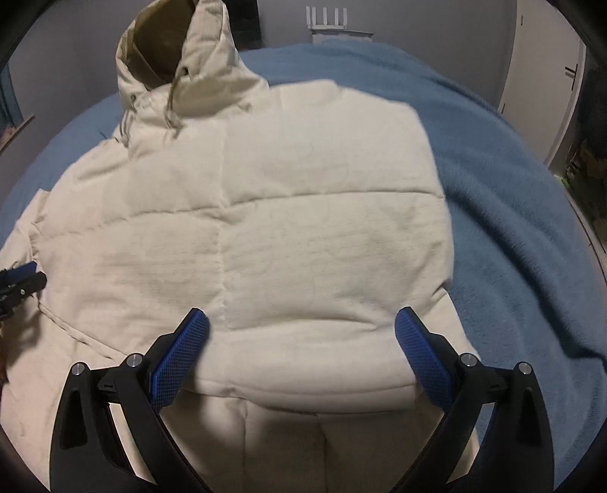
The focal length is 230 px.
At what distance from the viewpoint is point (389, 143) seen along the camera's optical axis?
0.15 meters

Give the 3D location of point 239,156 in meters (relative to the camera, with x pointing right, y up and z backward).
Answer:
(-0.041, 0.060, -0.141)

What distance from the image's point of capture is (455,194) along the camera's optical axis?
0.15m

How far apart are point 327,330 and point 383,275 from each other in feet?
0.12

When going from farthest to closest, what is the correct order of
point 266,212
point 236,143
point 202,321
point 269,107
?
point 269,107 > point 236,143 > point 266,212 > point 202,321

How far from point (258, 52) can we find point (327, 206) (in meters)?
0.69

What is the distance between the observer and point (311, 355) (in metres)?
0.10

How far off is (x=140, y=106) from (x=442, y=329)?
0.38m

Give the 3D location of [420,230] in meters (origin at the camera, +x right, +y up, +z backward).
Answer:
(0.061, 0.009, -0.110)

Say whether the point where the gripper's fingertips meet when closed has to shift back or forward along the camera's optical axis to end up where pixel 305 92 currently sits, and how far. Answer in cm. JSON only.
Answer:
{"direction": "forward", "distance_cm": 7.7}

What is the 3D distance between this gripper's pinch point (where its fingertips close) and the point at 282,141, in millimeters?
109

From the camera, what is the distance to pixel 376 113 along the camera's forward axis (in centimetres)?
17.6

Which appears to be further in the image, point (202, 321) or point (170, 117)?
point (170, 117)

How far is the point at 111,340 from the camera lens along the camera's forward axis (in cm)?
10.1

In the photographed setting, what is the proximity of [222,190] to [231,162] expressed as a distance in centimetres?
2.2

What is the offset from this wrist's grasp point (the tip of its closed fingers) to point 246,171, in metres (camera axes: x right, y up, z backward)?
(-0.035, 0.083, -0.005)

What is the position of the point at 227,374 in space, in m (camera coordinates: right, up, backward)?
(-0.034, -0.058, -0.093)

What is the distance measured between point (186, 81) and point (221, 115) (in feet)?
0.21

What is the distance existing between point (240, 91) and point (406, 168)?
0.20m

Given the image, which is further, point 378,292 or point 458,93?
point 458,93

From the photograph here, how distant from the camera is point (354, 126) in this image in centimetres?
15.8

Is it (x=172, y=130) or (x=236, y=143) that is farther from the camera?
(x=172, y=130)

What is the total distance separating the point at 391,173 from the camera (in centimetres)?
13.1

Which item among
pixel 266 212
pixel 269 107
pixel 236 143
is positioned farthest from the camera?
pixel 269 107

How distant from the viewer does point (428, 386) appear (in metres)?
0.07

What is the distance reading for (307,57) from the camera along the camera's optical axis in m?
0.37

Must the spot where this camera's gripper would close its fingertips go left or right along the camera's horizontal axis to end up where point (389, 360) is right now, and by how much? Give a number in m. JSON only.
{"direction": "right", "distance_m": 0.036}
